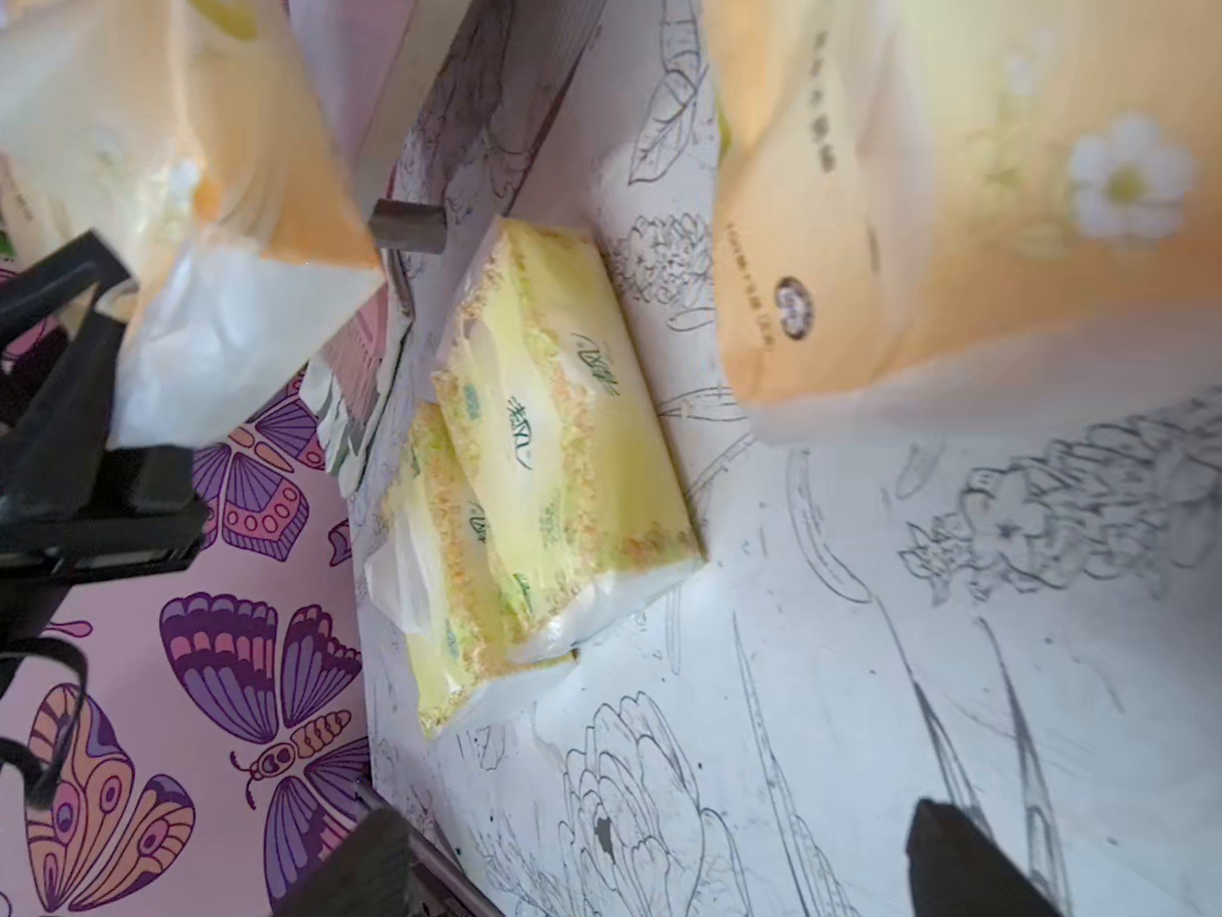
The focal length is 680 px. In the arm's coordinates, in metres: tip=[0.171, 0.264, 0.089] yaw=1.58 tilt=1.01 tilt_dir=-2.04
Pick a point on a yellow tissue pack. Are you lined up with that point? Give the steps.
Yellow tissue pack: pixel (538, 382)
Going straight down, the gripper lands at: (987, 706)
Offset right in the image ≈ -0.132 m
Offset up in the image ≈ 0.066 m
Image right, in the arm's axes = (cos(yaw), sin(yaw)) = (cos(1.58), sin(1.58)) = (-0.009, 1.000)
Image up, in the arm's axes = (-sin(yaw), cos(yaw)) = (-1.000, -0.009)
Move = offset right · image right + offset up · image up = -0.132 · (-0.009, 1.000) + 0.066 · (-1.000, -0.009) = (-0.065, -0.133) m
Goal = tip + move = (0.171, 0.264) + (-0.065, -0.133) = (0.106, 0.131) m
Length of the move = √((-0.065)² + (-0.133)²) = 0.148 m
Lined up (within 0.02 m)? 0.148 ≥ 0.02, so no
